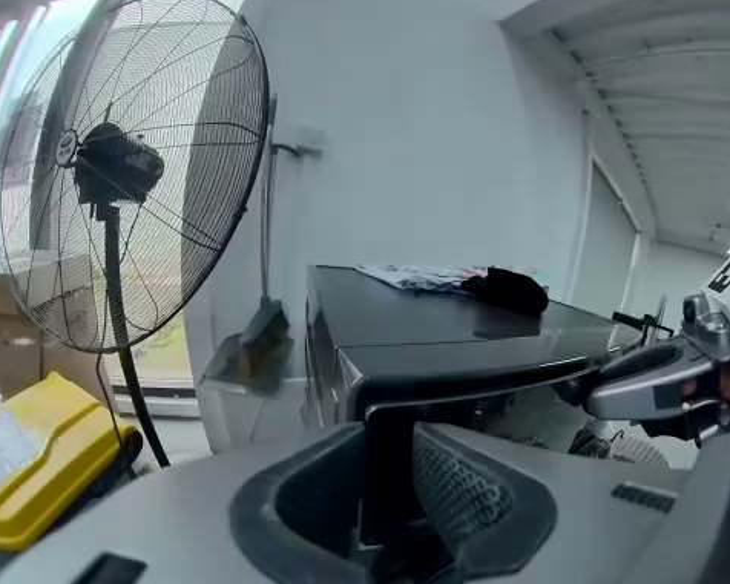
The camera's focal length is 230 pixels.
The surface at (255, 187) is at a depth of 65.2 centimeters.
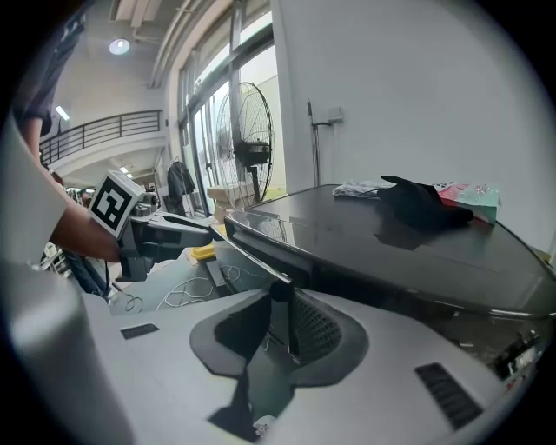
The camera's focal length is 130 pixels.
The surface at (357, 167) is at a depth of 65.5 centimeters.
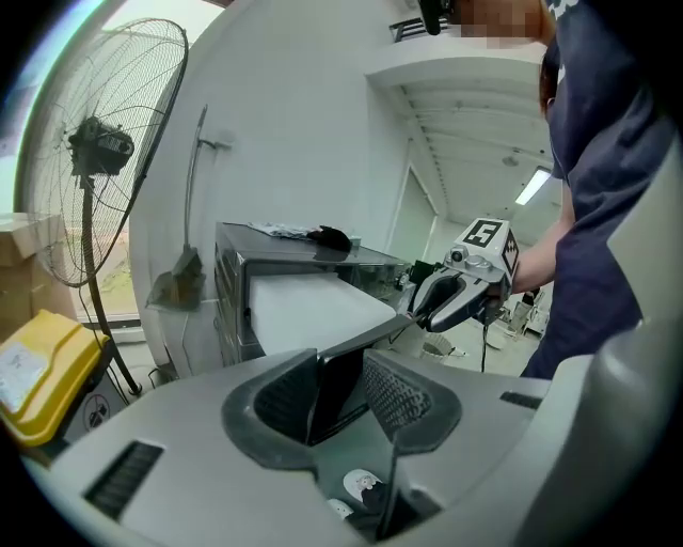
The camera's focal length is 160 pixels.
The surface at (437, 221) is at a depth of 485.2 centimeters.
